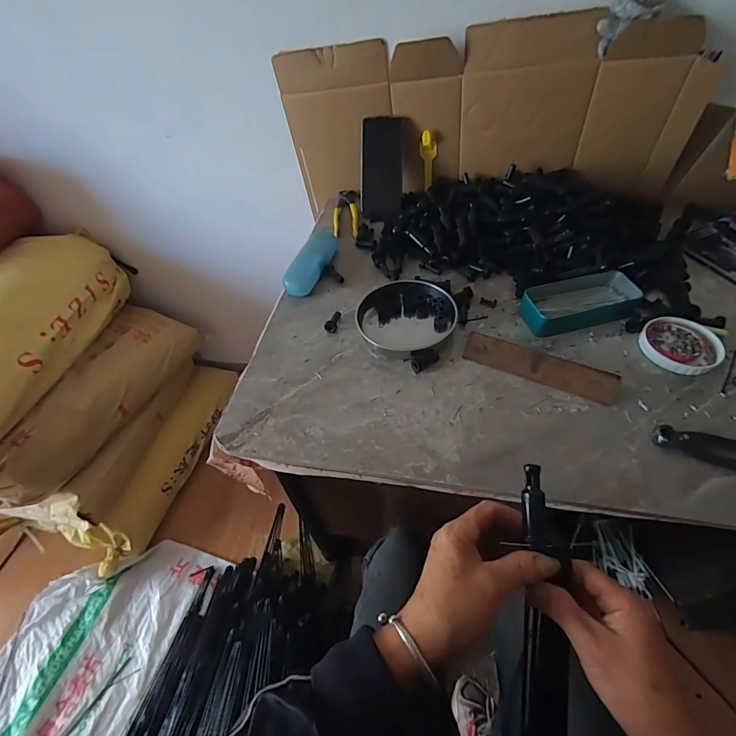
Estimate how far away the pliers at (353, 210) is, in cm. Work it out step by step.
Edges: (354, 191), (354, 238)
Real size across the view ~ 9.4 cm
Size in the image = 238 - 191 = 47 px
Focal length ~ 380 px
Distance = focal length * real size / size in the image = 380 * 9.4 / 47 = 76.0 cm
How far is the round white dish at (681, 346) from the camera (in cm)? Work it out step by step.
Edges: (641, 332), (722, 362)
Real size across the view ~ 11.1 cm
Size in the image = sqrt((722 - 641)**2 + (362 - 332)**2) = 86 px
Distance = focal length * real size / size in the image = 380 * 11.1 / 86 = 49.0 cm
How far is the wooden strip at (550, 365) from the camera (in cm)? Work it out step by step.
Edges: (466, 344), (621, 393)
Real size across the view ~ 20.3 cm
Size in the image = sqrt((621 - 466)**2 + (393 - 344)**2) = 163 px
Distance = focal length * real size / size in the image = 380 * 20.3 / 163 = 47.3 cm
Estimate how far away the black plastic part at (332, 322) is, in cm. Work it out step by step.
Edges: (336, 311), (329, 333)
Real size across the view ~ 3.5 cm
Size in the image = sqrt((336 - 329)**2 + (333 - 311)**2) = 23 px
Distance = focal length * real size / size in the image = 380 * 3.5 / 23 = 57.8 cm
